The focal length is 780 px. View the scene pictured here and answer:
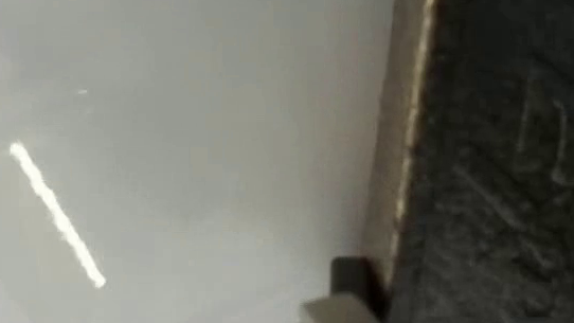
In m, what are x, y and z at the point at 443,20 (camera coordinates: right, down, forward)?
(0.025, -0.023, 0.125)

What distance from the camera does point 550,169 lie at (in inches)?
5.26

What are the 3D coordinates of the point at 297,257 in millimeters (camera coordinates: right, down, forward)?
(3, 24, 195)

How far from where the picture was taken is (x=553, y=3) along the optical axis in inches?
4.90

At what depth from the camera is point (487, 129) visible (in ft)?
0.427

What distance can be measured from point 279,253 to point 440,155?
0.238ft

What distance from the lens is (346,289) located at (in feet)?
0.482

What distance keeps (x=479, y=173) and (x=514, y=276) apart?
0.076 feet

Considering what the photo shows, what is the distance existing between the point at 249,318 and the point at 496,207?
0.086 metres

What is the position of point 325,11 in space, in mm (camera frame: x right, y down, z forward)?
(9, -33, 170)

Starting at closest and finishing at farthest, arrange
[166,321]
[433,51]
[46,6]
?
1. [433,51]
2. [46,6]
3. [166,321]

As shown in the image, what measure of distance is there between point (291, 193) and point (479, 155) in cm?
6.6

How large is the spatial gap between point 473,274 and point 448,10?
0.161 feet

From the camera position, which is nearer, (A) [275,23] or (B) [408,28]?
(B) [408,28]

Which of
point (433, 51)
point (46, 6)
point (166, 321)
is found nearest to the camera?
point (433, 51)

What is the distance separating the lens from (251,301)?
198mm

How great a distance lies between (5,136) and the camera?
0.171 m

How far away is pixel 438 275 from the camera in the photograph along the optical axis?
0.141 meters

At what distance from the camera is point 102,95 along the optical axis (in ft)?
0.560

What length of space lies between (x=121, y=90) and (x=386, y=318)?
7.5 centimetres

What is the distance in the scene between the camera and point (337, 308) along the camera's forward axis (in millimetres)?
128

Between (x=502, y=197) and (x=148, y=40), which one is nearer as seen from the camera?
(x=502, y=197)
